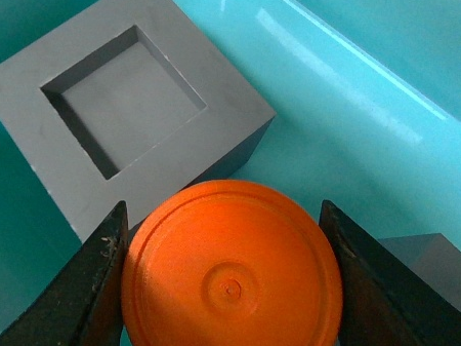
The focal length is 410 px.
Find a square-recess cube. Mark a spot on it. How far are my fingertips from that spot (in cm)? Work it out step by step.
Where the fingertips would meet: pixel (212, 214), depth ≈ 10.0 cm
Square-recess cube: pixel (123, 107), depth ≈ 17.8 cm
Ahead = object depth - fingertip depth = 17.8 - 10.0 = 7.8 cm
Right of the fingertips ≈ -3.3 cm
Down from the fingertips ≈ -2.9 cm
Straight-line distance = √(ahead² + right² + down²) = √(7.8² + (-3.3)² + (-2.9)²) = 9.0 cm
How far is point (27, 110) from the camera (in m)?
0.164
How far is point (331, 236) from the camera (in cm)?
8.7
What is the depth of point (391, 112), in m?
0.248
